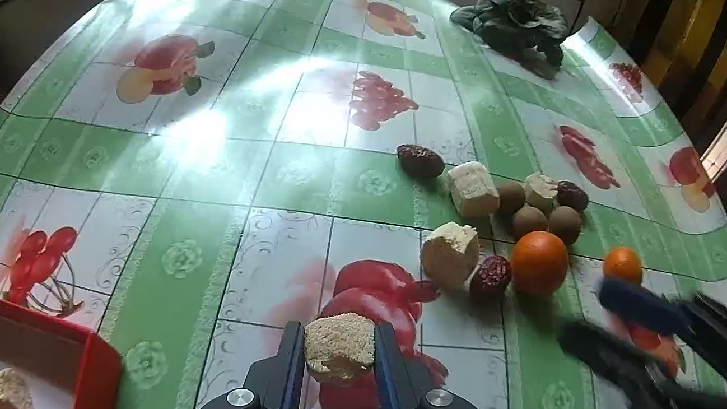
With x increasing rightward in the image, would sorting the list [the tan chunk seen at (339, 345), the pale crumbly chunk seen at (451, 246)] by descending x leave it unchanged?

no

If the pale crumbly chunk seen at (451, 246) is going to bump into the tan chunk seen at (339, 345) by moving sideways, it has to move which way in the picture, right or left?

left

